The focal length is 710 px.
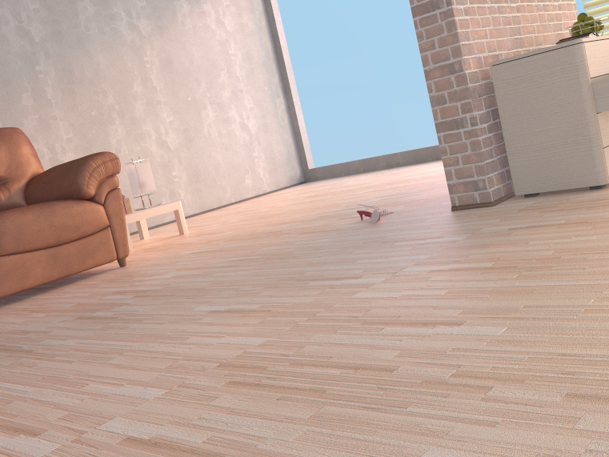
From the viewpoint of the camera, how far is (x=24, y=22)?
5454mm

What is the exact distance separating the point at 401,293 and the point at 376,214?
4.80 ft

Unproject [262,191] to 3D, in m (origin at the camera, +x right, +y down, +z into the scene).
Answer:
(-0.42, -0.38, 7.22)

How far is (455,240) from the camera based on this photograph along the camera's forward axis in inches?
100

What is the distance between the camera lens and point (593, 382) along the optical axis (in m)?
1.14

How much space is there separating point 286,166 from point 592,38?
478 centimetres

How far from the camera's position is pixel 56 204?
3683 mm

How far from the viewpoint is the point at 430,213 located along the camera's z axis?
3.35 metres

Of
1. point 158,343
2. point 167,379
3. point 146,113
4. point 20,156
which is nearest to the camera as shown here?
point 167,379

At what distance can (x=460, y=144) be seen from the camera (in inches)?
124

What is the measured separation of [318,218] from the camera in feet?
13.6

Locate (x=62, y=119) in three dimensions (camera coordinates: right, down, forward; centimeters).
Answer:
(-195, -87, 563)

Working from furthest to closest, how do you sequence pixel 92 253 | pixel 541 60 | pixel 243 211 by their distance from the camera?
1. pixel 243 211
2. pixel 92 253
3. pixel 541 60

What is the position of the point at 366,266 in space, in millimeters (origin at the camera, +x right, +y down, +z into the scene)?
(213, 131, 2436)

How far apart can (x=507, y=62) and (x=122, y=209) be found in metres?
2.19

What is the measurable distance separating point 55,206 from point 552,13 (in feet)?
9.25

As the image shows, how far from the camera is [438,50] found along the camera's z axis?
123 inches

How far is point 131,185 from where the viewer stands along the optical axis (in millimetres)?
5064

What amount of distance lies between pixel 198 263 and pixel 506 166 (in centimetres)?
152

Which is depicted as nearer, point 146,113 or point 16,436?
point 16,436

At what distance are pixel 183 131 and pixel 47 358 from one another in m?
4.58

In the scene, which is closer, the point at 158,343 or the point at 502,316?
the point at 502,316

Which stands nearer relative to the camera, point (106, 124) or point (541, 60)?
point (541, 60)
